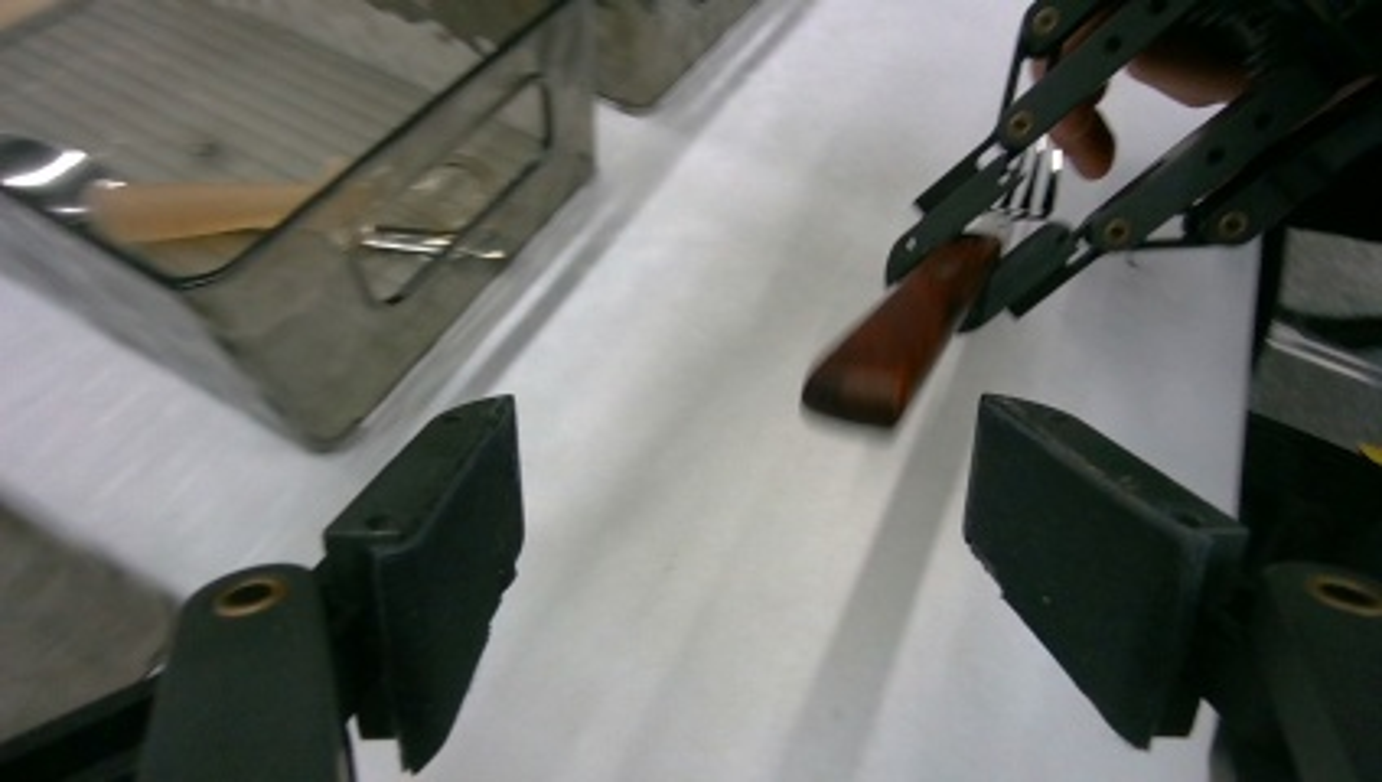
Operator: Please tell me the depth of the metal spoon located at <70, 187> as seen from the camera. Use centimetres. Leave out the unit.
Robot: 22.8
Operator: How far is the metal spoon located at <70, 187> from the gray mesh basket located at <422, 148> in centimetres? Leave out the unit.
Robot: 14.3
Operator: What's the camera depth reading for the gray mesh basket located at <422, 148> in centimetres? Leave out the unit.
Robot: 17.8
